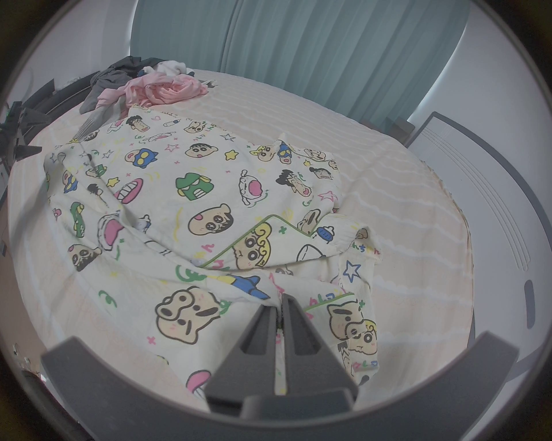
Prompt: Pixel x=323, y=190 is it farther from camera than pixel x=389, y=217? (Y/N)
Response: N

Prompt: Find the distance between pixel x=385, y=124 and the camera. Report lengths in centimetres. A rough figure will do. Spell it out.
Response: one hundred seven centimetres

Prompt: Please compare pixel x=204, y=230 and pixel x=185, y=170 and say which is nearer to the camera.
Response: pixel x=204, y=230

Prompt: Please determine how far apart pixel x=302, y=253 and pixel x=204, y=230 are. Report lengths in centimetres. A rough figure will do. Spell it out.
Response: eleven centimetres

Prompt: Pixel x=302, y=253 — depth (centimetres)? A rough figure will do. Spell it out.
Response: fifteen centimetres

Prompt: Find the distance between pixel x=293, y=237 and the camera. Report lengths in centimetres. A rough figure will do. Spell it out.
Response: fifteen centimetres

Prompt: How far apart, point to point, are pixel x=385, y=124 and pixel x=323, y=190 (centimetres)? A rough figure will do. Spell it out.
Response: one hundred fifty-seven centimetres

